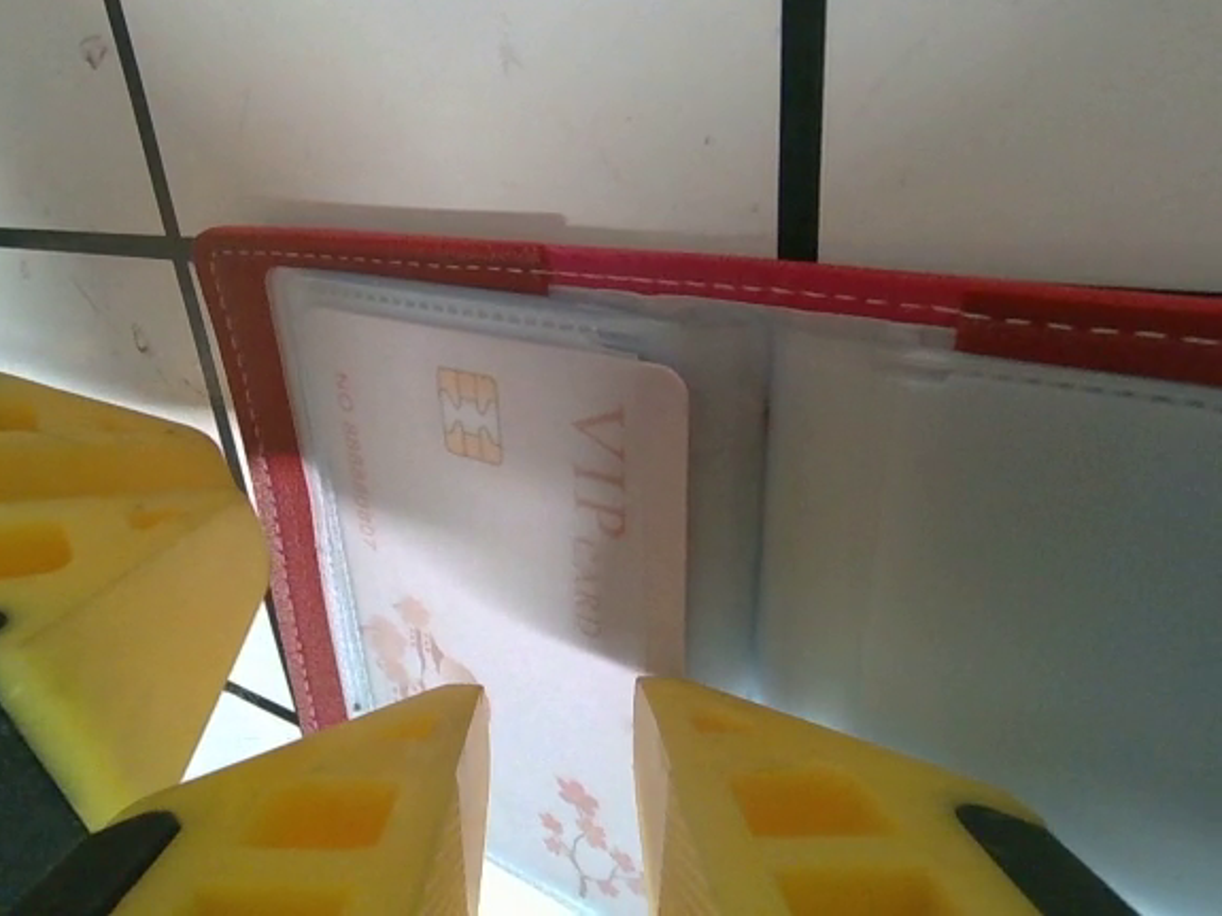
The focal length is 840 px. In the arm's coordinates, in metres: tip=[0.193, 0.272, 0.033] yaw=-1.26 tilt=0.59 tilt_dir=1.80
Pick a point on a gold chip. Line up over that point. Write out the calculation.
Gold chip: at (468, 413)
Spot straight below the gripper: (619, 656)
Offset right in the picture ~ -0.020 m
Offset up in the picture ~ 0.029 m
Picture right, in the arm's axes = (cos(yaw), sin(yaw)) = (cos(-1.26), sin(-1.26)) = (0.306, -0.952)
Picture up, in the arm's axes = (-sin(yaw), cos(yaw)) = (0.952, 0.306)
Move = offset right * picture right + offset up * picture up = -0.020 * (0.306, -0.952) + 0.029 * (0.952, 0.306) = (0.021, 0.028) m
New position = tip + move = (0.193, 0.272) + (0.021, 0.028) = (0.214, 0.300) m
Length of the move = sqrt(0.021**2 + 0.028**2) = 0.035 m
Lined up before moving (within 0.02 m)? 0.035 >= 0.02, so no
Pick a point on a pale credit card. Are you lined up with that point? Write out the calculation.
Pale credit card: at (500, 513)
Spot straight below the gripper: (619, 656)
Offset right in the picture ~ -0.017 m
Offset up in the picture ~ 0.015 m
Picture right, in the arm's axes = (cos(yaw), sin(yaw)) = (cos(-1.26), sin(-1.26)) = (0.306, -0.952)
Picture up, in the arm's axes = (-sin(yaw), cos(yaw)) = (0.952, 0.306)
Move = offset right * picture right + offset up * picture up = -0.017 * (0.306, -0.952) + 0.015 * (0.952, 0.306) = (0.009, 0.021) m
New position = tip + move = (0.193, 0.272) + (0.009, 0.021) = (0.202, 0.293) m
Length of the move = sqrt(0.009**2 + 0.021**2) = 0.023 m
Lined up (within 0.02 m)? 0.023 >= 0.02, so no
